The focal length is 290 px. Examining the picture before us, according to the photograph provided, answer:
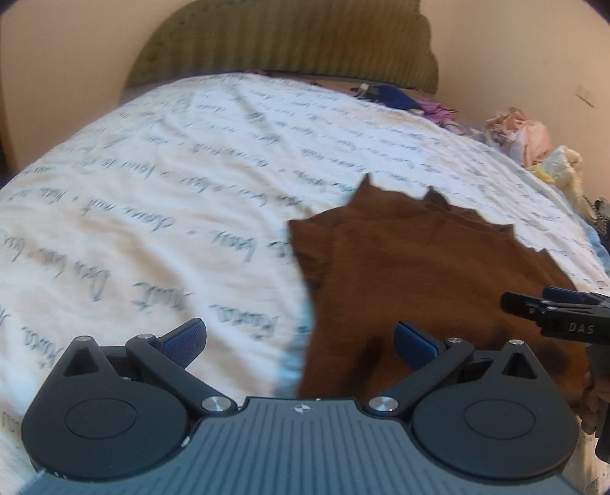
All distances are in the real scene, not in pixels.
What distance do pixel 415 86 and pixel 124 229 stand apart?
84.92 inches

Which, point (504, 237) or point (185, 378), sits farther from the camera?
point (504, 237)

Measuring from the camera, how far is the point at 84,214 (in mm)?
194

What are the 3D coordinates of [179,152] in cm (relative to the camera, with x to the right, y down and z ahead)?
(-13.7, -11.8, 28.9)

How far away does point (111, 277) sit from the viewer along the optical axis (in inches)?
6.68

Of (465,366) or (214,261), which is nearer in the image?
(465,366)

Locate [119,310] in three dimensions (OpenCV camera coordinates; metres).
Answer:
(-0.119, 0.036, 0.158)

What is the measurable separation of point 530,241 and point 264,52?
105.9 cm

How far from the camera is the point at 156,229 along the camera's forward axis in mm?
208

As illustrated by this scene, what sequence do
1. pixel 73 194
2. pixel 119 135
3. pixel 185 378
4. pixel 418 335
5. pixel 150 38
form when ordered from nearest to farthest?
pixel 185 378
pixel 418 335
pixel 73 194
pixel 119 135
pixel 150 38

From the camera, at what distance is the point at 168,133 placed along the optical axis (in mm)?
316

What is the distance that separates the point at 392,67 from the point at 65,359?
1893 mm

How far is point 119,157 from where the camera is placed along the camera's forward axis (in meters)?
0.259

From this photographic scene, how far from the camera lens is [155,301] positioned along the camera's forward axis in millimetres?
170

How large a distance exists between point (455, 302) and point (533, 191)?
23.22 inches

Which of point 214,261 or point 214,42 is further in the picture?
point 214,42

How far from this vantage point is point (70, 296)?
150 millimetres

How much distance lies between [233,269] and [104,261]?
10.1cm

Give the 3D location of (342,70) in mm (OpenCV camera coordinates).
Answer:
(211, -917, 1183)

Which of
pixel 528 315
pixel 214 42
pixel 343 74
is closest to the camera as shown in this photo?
pixel 528 315

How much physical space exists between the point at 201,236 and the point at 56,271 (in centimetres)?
12.4

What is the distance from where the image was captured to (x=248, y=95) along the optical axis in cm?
46.3

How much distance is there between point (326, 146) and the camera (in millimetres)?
396
